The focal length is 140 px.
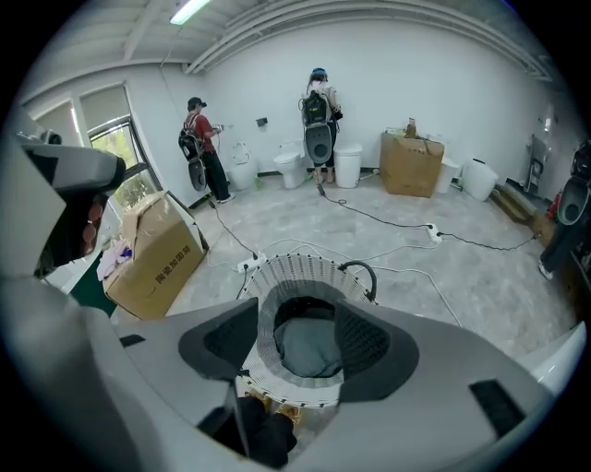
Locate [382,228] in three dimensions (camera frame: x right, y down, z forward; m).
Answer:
(0.742, -0.054, 1.074)

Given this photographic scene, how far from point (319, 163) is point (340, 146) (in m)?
0.422

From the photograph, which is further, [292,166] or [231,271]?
[292,166]

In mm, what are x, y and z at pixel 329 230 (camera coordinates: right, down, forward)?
(288, -31, 1168)

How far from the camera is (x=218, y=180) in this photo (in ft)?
6.181

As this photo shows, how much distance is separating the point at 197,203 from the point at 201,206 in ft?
0.698

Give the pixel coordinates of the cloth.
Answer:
(307, 347)

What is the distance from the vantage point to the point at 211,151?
160.9cm

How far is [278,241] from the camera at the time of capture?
3.799ft

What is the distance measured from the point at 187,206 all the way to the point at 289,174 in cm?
185.0

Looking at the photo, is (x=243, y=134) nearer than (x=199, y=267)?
No

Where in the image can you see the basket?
(305, 273)

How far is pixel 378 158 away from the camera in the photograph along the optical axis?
72.83 inches

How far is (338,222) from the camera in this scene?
122.7 centimetres

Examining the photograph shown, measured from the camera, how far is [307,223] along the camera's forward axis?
1.287 meters

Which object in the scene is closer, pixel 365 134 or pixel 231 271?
pixel 231 271

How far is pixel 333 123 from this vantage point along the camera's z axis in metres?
1.369

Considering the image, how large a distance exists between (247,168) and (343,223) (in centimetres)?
198.1

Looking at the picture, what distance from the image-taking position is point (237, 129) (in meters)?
2.184
